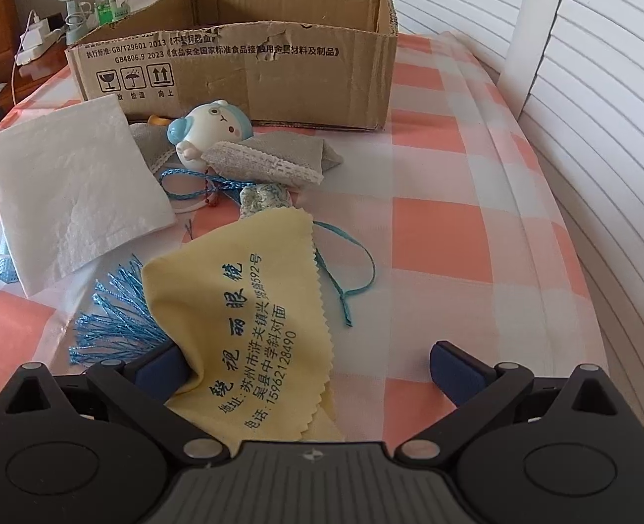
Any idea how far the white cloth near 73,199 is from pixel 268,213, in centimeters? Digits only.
11
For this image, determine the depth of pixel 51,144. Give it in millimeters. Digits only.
170
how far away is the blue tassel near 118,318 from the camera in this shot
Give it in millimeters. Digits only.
152
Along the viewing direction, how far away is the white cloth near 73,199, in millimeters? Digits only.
166
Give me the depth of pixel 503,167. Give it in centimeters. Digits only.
24
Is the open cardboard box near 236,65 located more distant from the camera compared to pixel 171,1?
no
